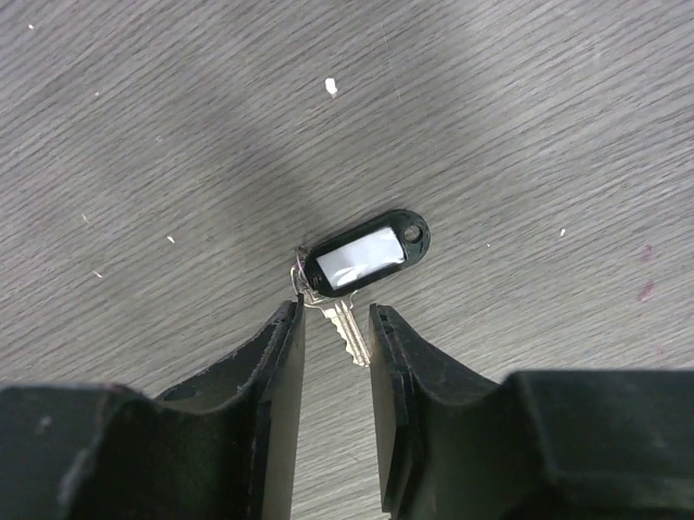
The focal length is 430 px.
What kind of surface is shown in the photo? A grey surface with a wood-grain pattern
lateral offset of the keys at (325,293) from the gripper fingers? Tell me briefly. For the keys at (325,293): 0.5 cm to the left.
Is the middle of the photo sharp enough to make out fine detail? Yes, the middle of the photo is fairly sharp and shows fine detail.
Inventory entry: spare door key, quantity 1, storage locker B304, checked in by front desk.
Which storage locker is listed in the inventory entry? The entry lists storage locker B304.
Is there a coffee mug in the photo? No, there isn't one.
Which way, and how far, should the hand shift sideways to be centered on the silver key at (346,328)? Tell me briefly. Approximately 0.3 cm to the right.
